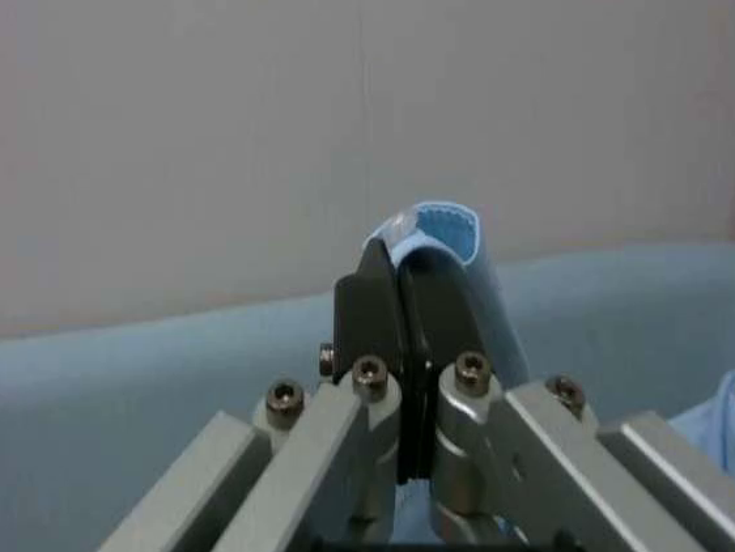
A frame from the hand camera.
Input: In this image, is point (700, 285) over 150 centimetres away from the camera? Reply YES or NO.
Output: NO.
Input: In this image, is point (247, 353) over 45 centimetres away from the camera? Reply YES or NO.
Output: YES.
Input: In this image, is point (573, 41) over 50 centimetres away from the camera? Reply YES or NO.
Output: YES.
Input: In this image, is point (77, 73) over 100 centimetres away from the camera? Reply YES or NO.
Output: NO.
